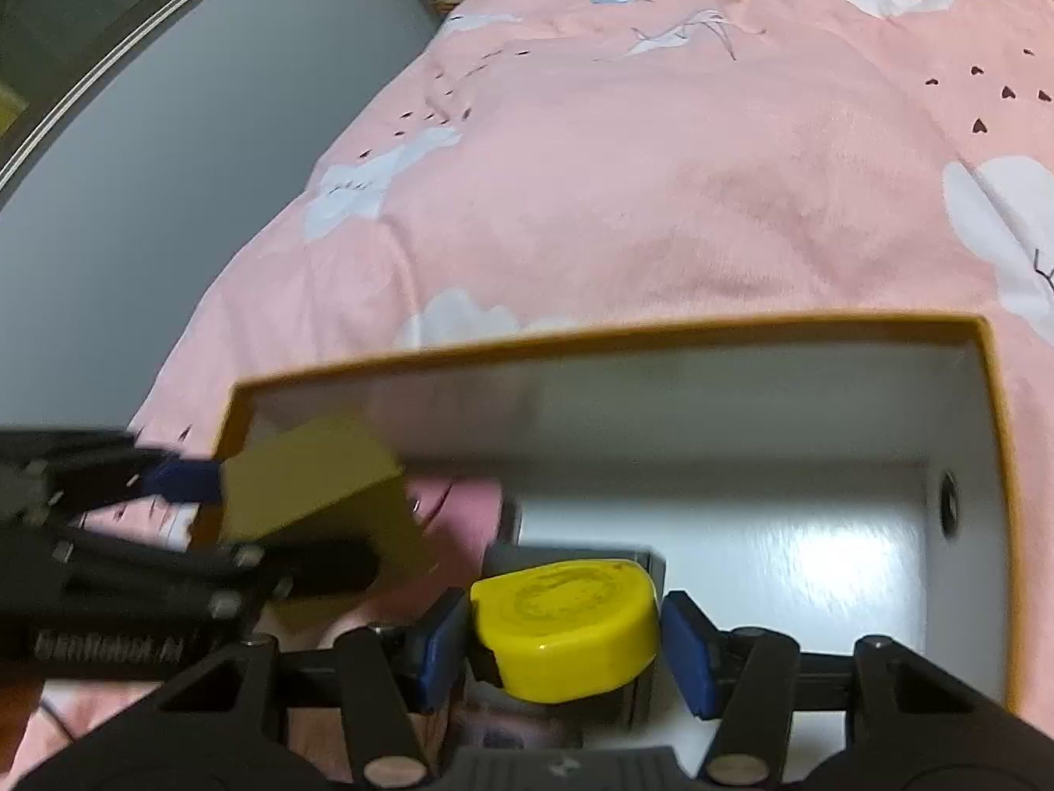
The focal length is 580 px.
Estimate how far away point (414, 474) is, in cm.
29.9
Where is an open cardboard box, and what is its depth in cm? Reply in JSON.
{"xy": [995, 501], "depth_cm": 12.3}
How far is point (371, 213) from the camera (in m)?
0.375
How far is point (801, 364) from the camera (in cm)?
15.9
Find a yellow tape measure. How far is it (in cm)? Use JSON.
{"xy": [569, 626], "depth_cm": 12.0}
